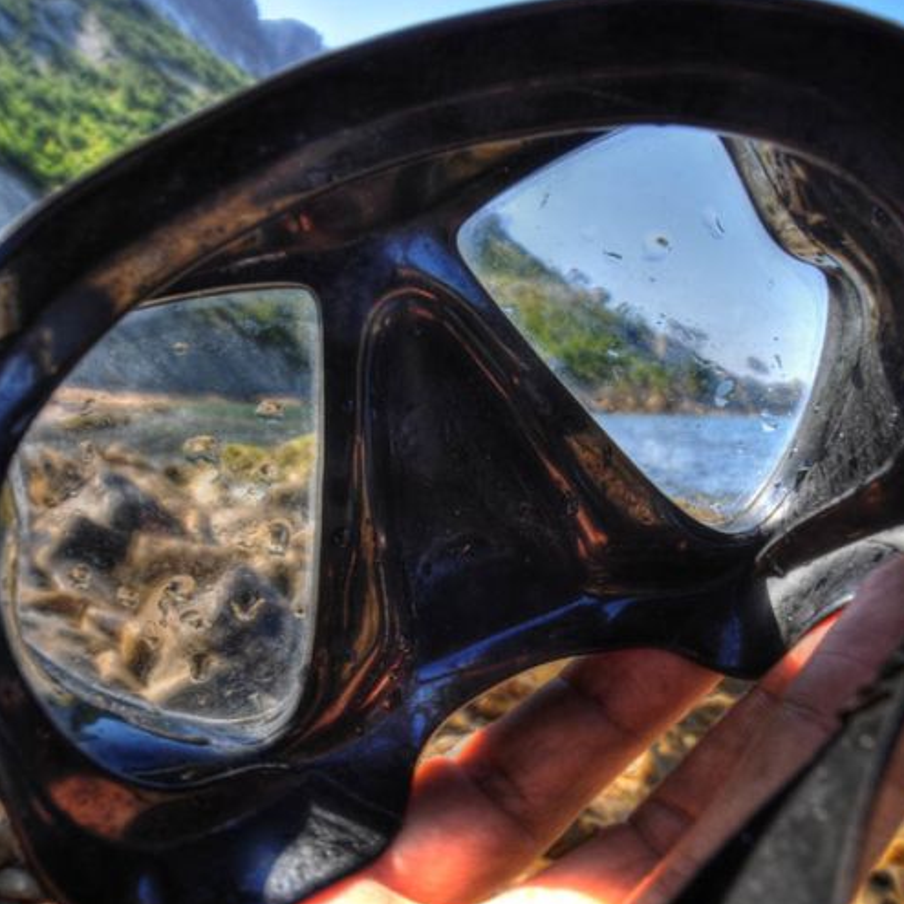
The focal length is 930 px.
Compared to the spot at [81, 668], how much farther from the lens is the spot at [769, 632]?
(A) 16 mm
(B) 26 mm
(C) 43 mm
(B) 26 mm

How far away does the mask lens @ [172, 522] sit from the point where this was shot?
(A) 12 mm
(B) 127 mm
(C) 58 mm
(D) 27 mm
(B) 127 mm

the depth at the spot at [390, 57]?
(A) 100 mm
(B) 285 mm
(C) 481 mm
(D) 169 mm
(A) 100 mm

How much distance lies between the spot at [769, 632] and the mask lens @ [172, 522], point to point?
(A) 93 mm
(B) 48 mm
(A) 93 mm

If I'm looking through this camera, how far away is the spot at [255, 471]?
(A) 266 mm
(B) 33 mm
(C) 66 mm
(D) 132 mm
(D) 132 mm

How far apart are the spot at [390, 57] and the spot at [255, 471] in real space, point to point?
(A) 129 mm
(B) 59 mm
(B) 59 mm

